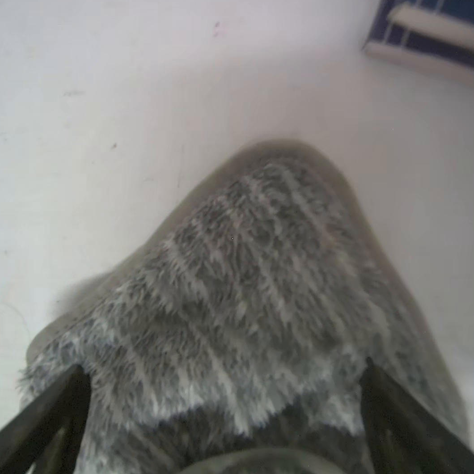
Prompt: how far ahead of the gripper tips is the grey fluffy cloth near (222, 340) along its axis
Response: 1.2 cm.

